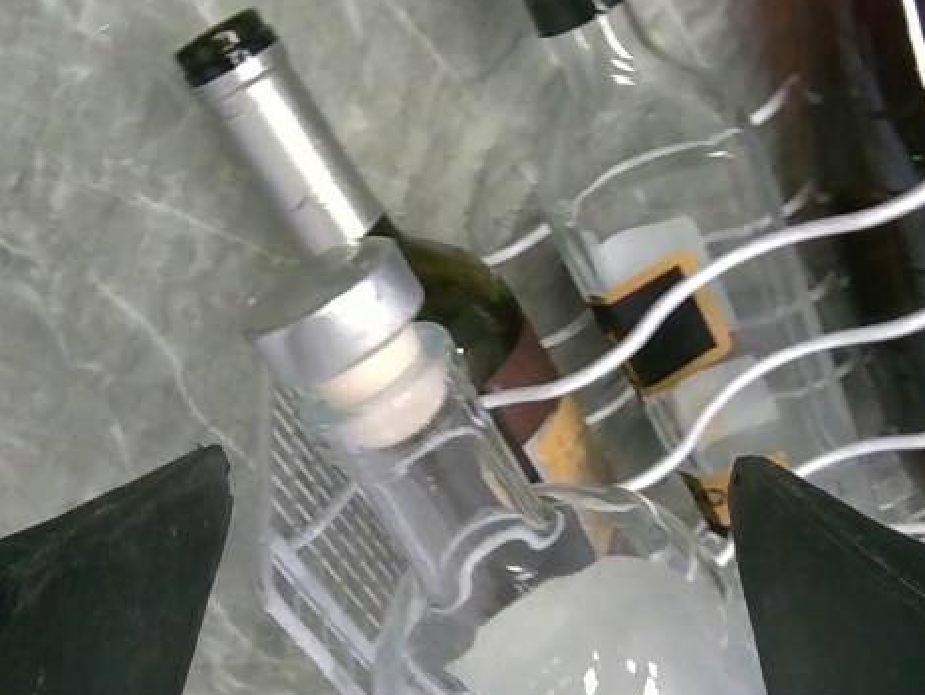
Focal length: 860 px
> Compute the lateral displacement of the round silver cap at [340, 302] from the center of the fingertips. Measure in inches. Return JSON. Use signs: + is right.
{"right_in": -0.9}
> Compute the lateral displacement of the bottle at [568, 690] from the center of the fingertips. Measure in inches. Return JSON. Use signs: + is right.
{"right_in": 0.8}
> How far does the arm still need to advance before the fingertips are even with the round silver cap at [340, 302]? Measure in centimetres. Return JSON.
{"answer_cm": 2.3}
